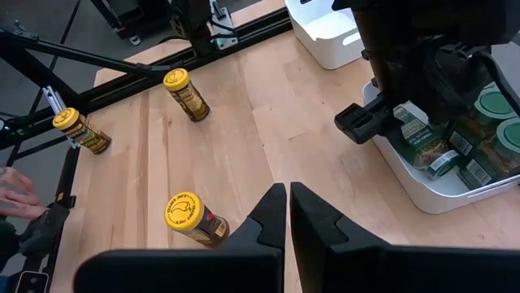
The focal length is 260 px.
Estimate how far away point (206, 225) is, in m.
0.344
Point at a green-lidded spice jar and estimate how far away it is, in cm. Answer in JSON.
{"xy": [425, 150], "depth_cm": 34.5}
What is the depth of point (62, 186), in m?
0.561
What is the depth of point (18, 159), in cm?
207.9
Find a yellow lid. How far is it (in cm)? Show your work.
Position in the image: (184, 207)
Edges: (169, 226), (197, 198)
Span in the image = √((197 - 169)² + (226 - 198)²) = 40 px
Real span ≈ 4.7 cm
Distance = focal length · real span / span in the image = 260 · 4.7 / 40 = 30.6 cm
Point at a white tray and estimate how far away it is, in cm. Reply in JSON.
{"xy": [439, 195], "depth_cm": 29.1}
